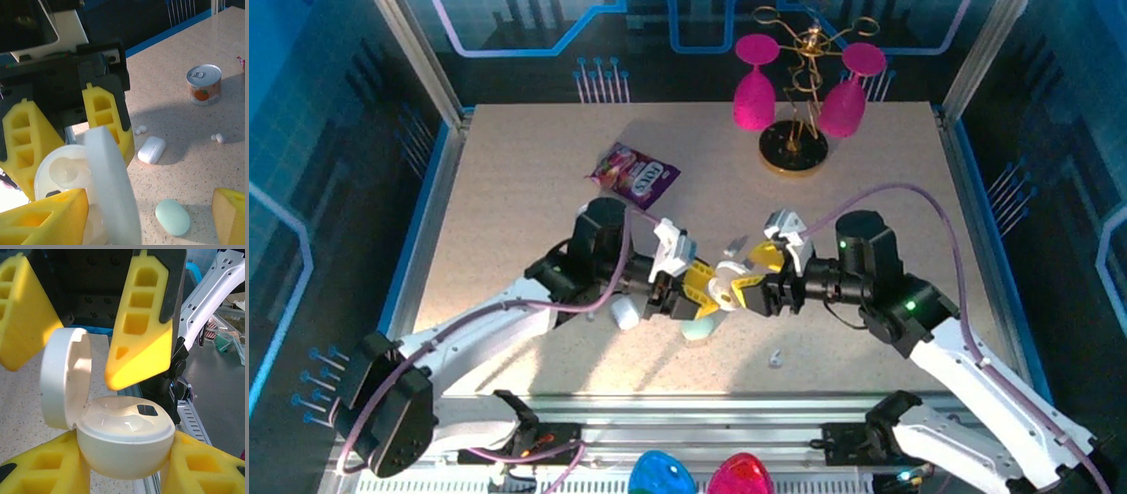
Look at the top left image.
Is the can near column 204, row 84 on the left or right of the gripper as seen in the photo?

With respect to the fingers, the can near column 204, row 84 is located on the right.

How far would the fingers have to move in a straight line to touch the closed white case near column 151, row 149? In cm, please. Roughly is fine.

The separation between the fingertips and the closed white case near column 151, row 149 measures 30cm.

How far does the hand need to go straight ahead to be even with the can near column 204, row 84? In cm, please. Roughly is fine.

Along where the gripper points, the separation between its tips and the can near column 204, row 84 is 34cm.

